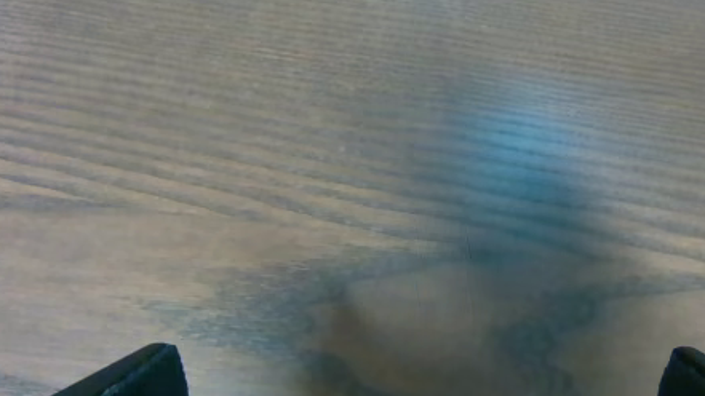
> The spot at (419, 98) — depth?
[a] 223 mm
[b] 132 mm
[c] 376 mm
a
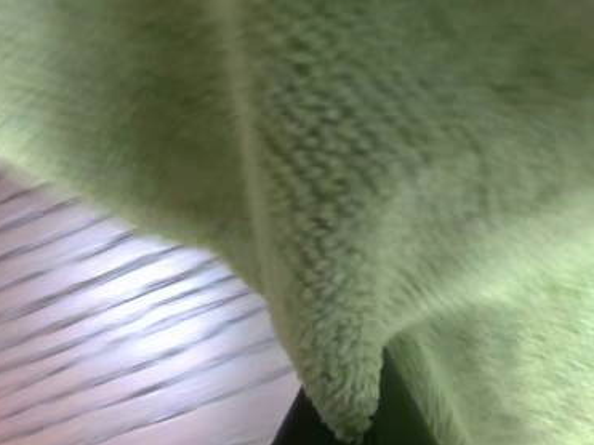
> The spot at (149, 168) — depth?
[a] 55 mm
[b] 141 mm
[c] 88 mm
c
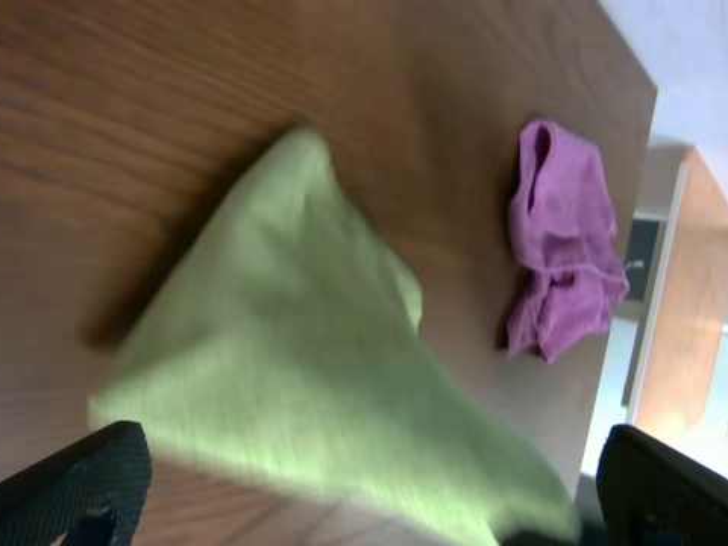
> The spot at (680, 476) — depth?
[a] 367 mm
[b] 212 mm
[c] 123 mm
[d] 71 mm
d
